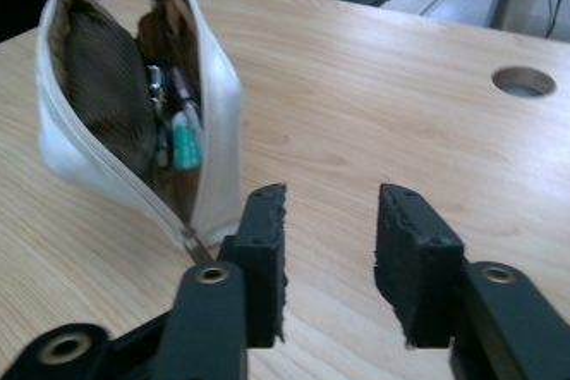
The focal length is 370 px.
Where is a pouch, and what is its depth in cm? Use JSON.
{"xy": [100, 148], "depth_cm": 16.6}
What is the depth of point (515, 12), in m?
1.388
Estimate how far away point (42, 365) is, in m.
0.053
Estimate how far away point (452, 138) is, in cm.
27.8
